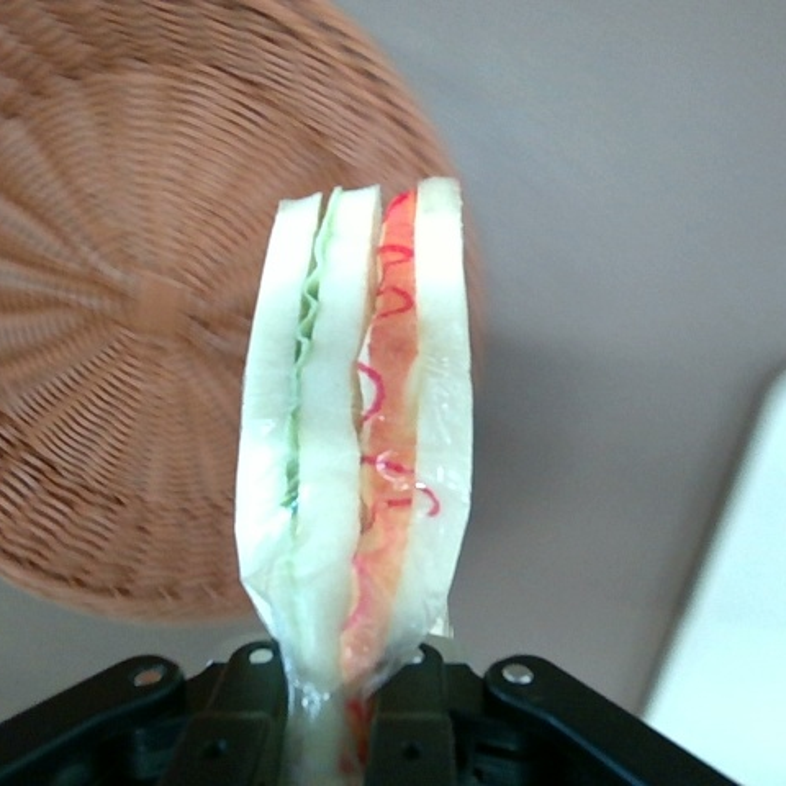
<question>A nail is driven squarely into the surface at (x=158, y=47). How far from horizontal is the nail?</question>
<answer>58°</answer>
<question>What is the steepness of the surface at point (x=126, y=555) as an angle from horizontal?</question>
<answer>56°</answer>
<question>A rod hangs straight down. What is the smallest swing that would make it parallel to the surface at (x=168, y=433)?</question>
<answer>88°</answer>
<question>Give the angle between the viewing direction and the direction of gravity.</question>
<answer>14°</answer>
